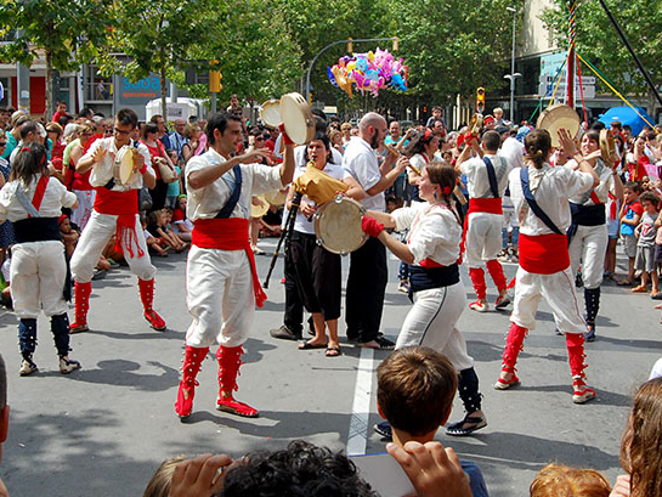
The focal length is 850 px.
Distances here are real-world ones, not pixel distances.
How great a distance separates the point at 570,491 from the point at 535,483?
17 centimetres

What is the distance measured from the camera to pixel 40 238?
7.02 metres

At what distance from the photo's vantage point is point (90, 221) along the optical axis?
857cm

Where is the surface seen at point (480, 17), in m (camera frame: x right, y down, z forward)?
(10.24, -15.85, 58.08)

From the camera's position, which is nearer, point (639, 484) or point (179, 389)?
point (639, 484)

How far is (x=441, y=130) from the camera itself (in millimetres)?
14078

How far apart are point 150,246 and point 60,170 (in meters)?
2.65

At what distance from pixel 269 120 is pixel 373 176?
5.53 feet

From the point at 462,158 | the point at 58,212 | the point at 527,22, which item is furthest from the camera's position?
the point at 527,22

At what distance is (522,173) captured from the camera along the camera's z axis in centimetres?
699

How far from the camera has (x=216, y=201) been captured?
6.19 m

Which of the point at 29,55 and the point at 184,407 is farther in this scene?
the point at 29,55

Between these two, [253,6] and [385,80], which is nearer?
[385,80]

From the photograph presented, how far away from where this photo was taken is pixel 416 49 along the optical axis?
59014mm

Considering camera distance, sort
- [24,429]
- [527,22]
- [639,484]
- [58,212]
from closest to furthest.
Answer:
[639,484] < [24,429] < [58,212] < [527,22]

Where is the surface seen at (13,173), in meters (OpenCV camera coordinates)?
(-2.60, -0.62, 6.91)

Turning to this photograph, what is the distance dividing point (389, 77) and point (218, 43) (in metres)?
5.43

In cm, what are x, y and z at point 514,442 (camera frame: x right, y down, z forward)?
(122, 129, 576)

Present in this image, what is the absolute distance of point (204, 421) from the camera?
6.05 m

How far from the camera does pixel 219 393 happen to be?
6441 mm

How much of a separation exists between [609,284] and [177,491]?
34.2 ft

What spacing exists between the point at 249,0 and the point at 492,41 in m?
30.8

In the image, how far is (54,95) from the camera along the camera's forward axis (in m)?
15.7
